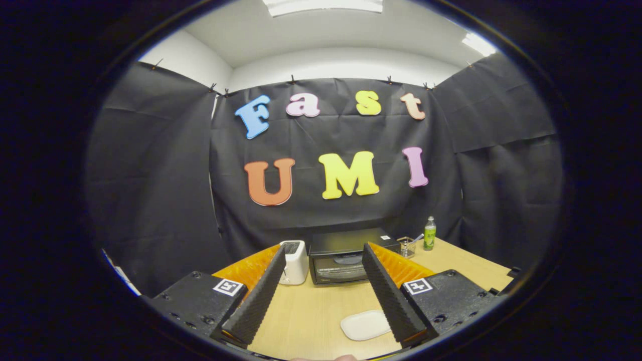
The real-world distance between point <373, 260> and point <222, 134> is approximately 1140 mm.
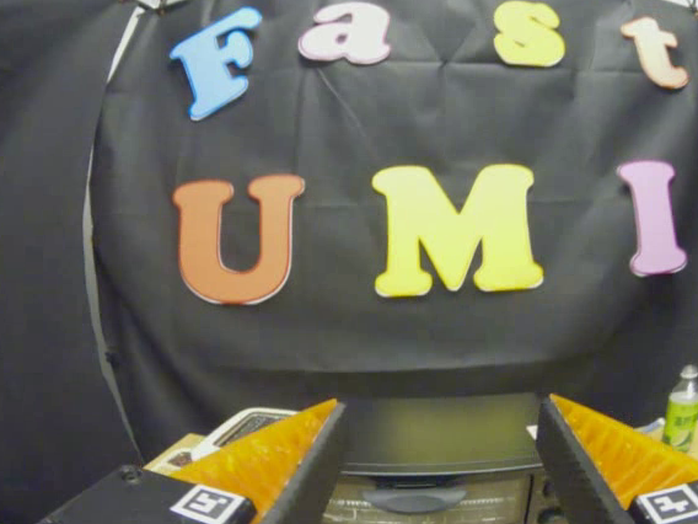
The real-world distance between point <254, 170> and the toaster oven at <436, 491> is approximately 772 mm.
